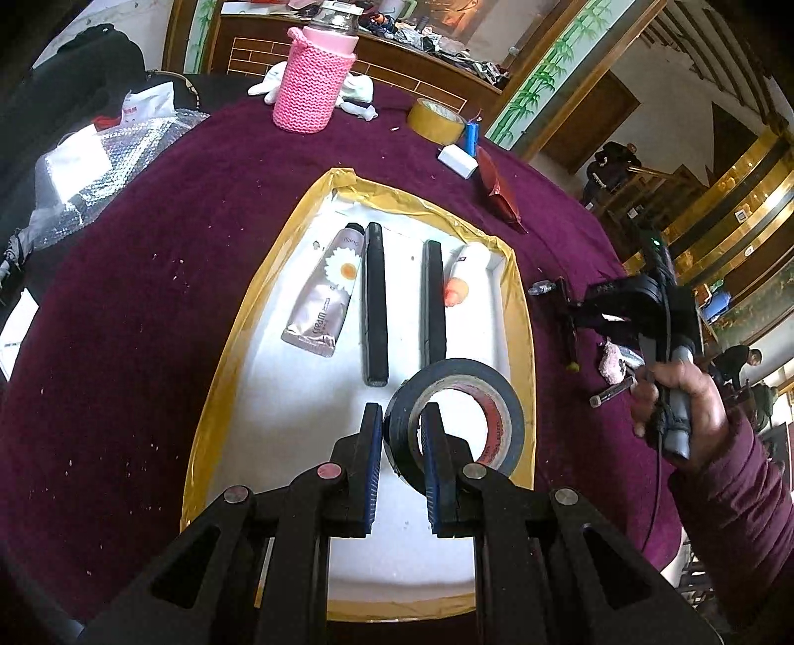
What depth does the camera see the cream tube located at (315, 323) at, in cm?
The camera is 20 centimeters from the cream tube located at (315, 323).

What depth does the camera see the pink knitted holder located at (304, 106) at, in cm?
The camera is 27 centimeters from the pink knitted holder located at (304, 106).

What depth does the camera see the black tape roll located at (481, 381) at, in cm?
The camera is 13 centimeters from the black tape roll located at (481, 381).

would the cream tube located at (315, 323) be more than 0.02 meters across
Yes.

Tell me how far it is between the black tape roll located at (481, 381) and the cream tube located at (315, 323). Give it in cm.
Just about 12 centimeters.

